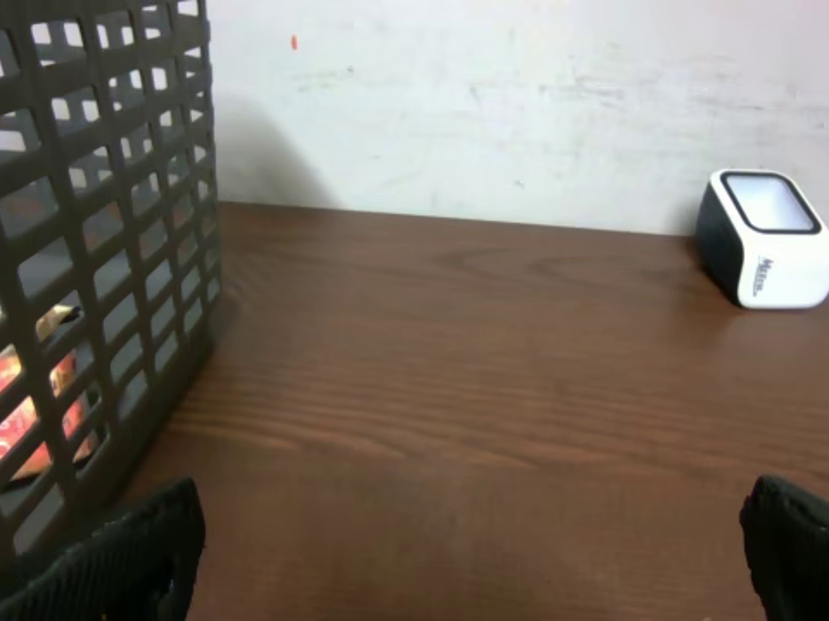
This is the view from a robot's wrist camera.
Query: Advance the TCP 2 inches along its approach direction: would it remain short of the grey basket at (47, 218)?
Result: Yes.
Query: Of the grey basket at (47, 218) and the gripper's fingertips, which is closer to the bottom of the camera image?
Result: The gripper's fingertips.
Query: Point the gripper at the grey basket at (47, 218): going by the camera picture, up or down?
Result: Up.
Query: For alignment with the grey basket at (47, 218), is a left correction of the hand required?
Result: Yes.
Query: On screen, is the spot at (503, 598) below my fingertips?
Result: Yes.
